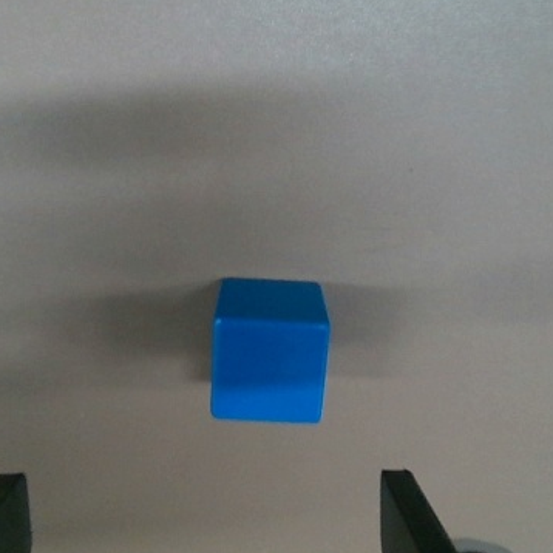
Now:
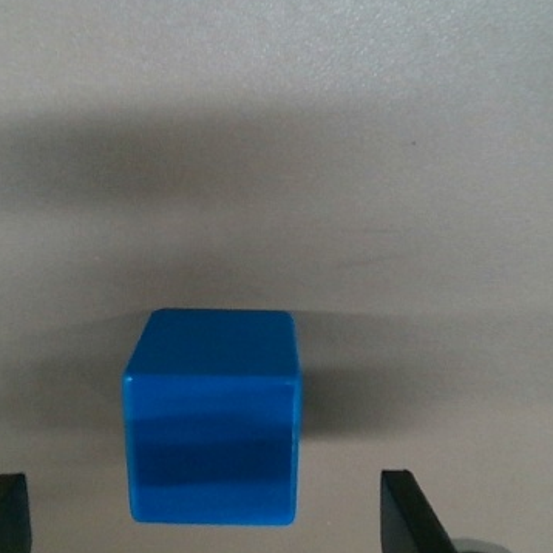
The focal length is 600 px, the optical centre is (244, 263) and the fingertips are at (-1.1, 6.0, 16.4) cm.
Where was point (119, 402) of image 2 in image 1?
[209, 336]
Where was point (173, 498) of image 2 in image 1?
[240, 402]
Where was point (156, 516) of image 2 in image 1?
[226, 414]
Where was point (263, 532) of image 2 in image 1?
[297, 427]
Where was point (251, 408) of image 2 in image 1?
[296, 342]
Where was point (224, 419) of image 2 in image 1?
[278, 349]
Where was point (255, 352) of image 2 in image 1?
[297, 305]
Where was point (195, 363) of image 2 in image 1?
[259, 312]
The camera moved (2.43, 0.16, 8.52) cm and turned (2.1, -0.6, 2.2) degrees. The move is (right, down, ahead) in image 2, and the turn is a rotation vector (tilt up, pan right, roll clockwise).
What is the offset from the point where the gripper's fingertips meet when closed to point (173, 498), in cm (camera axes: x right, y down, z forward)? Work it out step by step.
Match in image 1: (240, 402)
Lens distortion: small
Without the rotation = (240, 402) rotated by (-2.1, 0.6, -2.2) degrees = (252, 425)
Parallax in x = 252 - 173 = 79 px
Pixels from centre = 252 - 244 = 8 px
Depth = (focal length · move right - pixels from centre · move ahead) / parallax = (600 · 2.43 - 8 · 8.52) / 79 = (1458 - 68.16) / 79 = 1389.84 / 79 = 17.6 cm
Right of the camera = (x - centre x) · depth / focal length = (173 - 244) · 17.6 / 600 = -2.1 cm
Down from the camera = (y - centre y) · depth / focal length = (498 - 263) · 17.6 / 600 = 6.9 cm
Offset = (right, down, depth) - fingertips = (-2.1, 6.9, 17.6) - (-1.1, 6.0, 16.4) = (-1.0, 0.9, 1.2) cm
Between the fingers? maybe
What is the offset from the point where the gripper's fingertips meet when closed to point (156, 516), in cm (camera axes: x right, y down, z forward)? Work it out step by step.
Match in image 1: (226, 414)
Lens distortion: small
Without the rotation = (226, 414) rotated by (-2.1, 0.6, -2.2) degrees = (238, 438)
Parallax in x = 238 - 156 = 82 px
Pixels from centre = 238 - 244 = -6 px
Depth = (focal length · move right - pixels from centre · move ahead) / parallax = (600 · 2.43 - (-6) · 8.52) / 82 = (1458 - (-51.12)) / 82 = 1509.12 / 82 = 18.4 cm
Right of the camera = (x - centre x) · depth / focal length = (156 - 244) · 18.4 / 600 = -2.7 cm
Down from the camera = (y - centre y) · depth / focal length = (516 - 263) · 18.4 / 600 = 7.8 cm
Offset = (right, down, depth) - fingertips = (-2.7, 7.8, 18.4) - (-1.1, 6.0, 16.4) = (-1.6, 1.8, 2.0) cm
Between the fingers? no
